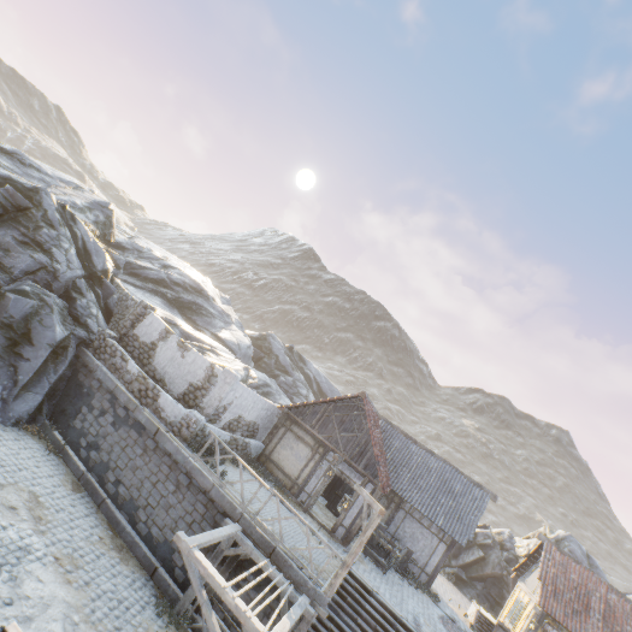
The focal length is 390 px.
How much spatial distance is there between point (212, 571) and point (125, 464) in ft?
22.6

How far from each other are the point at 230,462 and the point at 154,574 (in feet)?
16.7

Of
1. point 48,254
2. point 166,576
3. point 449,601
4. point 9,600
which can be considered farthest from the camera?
point 449,601

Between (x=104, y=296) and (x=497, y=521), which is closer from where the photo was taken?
(x=104, y=296)

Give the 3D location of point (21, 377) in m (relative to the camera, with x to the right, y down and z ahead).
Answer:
(-11.64, 2.43, 14.44)

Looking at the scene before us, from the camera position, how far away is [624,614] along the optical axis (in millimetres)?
20250

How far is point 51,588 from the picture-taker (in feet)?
31.0

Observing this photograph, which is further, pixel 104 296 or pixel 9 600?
pixel 104 296

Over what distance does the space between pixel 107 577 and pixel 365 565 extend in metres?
10.7

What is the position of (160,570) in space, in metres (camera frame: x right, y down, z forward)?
(-5.04, 8.19, 12.33)

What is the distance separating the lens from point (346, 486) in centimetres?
2181

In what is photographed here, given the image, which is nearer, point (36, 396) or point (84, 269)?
point (36, 396)

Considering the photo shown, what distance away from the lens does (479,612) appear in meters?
21.1

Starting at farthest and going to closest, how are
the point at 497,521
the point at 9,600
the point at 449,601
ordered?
the point at 497,521, the point at 449,601, the point at 9,600

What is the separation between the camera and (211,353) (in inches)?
902

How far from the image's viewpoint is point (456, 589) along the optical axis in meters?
26.6

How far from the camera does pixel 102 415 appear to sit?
1527cm

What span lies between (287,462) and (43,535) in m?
10.5

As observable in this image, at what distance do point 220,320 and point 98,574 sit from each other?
22353 millimetres

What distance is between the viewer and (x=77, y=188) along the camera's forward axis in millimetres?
24685

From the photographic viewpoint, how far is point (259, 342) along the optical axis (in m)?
39.8

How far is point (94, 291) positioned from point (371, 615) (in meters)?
18.1

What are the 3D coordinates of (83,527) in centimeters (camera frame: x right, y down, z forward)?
(-751, 682, 1209)
